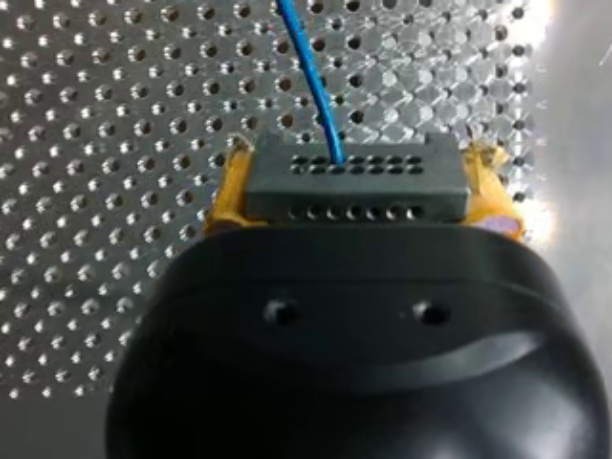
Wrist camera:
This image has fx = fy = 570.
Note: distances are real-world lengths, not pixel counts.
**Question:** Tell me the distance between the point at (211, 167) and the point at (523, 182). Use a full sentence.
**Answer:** As the crow flies, the point at (211, 167) to the point at (523, 182) is 17.7 centimetres.

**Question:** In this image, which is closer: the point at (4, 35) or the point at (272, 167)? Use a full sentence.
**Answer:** Out of the point at (4, 35) and the point at (272, 167), closest to the camera is the point at (272, 167).

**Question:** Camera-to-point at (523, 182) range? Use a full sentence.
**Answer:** Along the camera's viewing axis, the point at (523, 182) is 32.0 centimetres out.

